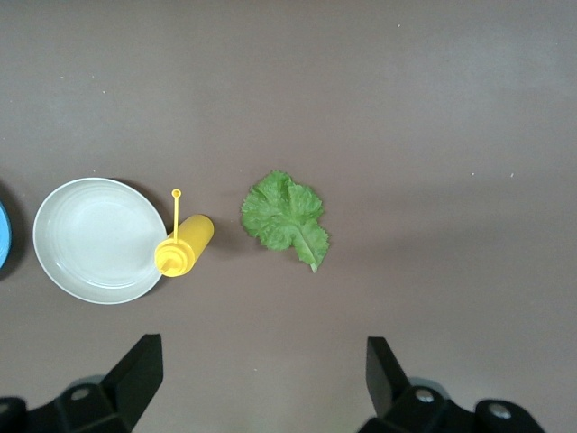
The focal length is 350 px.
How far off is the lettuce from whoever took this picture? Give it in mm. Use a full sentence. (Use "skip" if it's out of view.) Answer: The distance between the lens and the lettuce is 538 mm.
